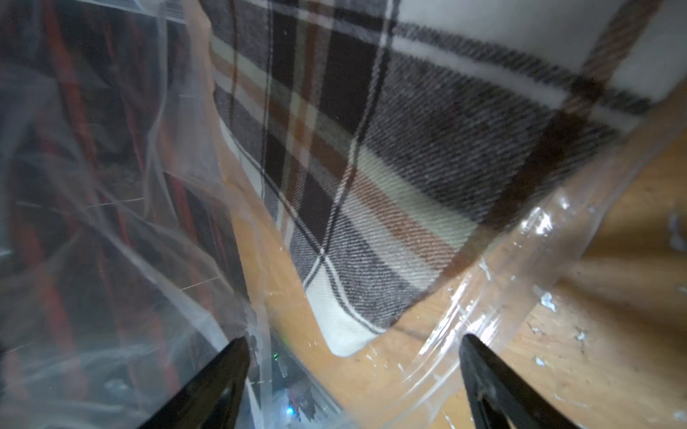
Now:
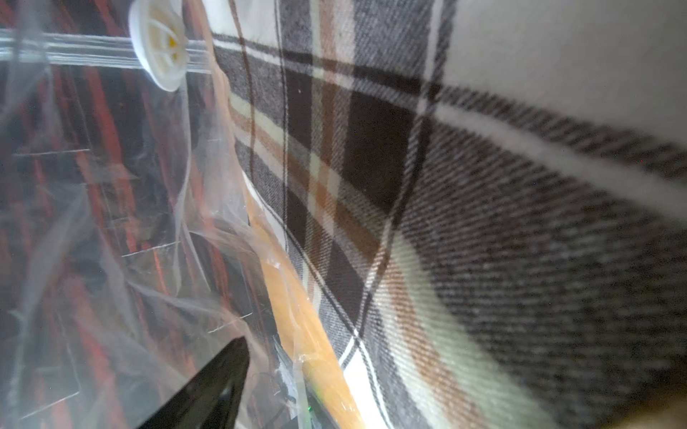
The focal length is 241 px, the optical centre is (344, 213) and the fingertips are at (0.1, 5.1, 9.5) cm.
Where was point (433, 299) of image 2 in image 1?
[398, 181]
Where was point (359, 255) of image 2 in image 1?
[330, 176]
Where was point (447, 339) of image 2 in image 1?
[411, 202]
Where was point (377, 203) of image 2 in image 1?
[346, 128]
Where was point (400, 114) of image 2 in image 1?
[367, 49]
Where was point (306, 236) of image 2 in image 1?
[283, 175]
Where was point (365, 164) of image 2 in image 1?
[339, 95]
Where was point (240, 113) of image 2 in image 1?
[222, 57]
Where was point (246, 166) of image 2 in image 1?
[225, 114]
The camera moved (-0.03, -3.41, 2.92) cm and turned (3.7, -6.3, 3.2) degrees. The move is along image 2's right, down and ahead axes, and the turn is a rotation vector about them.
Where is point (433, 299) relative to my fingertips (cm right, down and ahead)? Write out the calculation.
Match in image 1: (398, 181)
Lens distortion: small, but non-square pixels can throw off triangulation
Estimated depth ≈ 9.6 cm
Right of the camera ≈ 3.6 cm
Down from the camera ≈ 3.2 cm
Offset = (right, down, depth) − fingertips = (3.6, 3.2, 9.6) − (0.1, 5.1, 9.5) = (3.5, -1.9, 0.1) cm
Would the fingertips close on that exact spot? maybe
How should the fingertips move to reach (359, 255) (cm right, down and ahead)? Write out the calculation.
Match in image 1: (330, 176)
Lens distortion: small, but non-square pixels can throw off triangulation
Estimated depth ≈ 13.9 cm
Right of the camera = (x − centre x) × depth ÷ focal length = (359 − 344) × 13.9 ÷ 241 = 0.9 cm
Down from the camera = (y − centre y) × depth ÷ focal length = (255 − 213) × 13.9 ÷ 241 = 2.4 cm
Offset = (right, down, depth) − fingertips = (0.9, 2.4, 13.9) − (0.1, 5.1, 9.5) = (0.8, -2.7, 4.4) cm
Would the fingertips close on that exact spot? no
